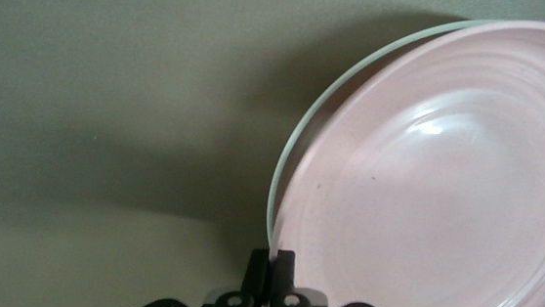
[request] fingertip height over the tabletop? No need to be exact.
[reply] 56 millimeters
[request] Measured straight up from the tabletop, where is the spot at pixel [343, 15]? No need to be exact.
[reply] 0 millimeters
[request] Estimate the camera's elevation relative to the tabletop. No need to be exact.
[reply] 185 millimeters
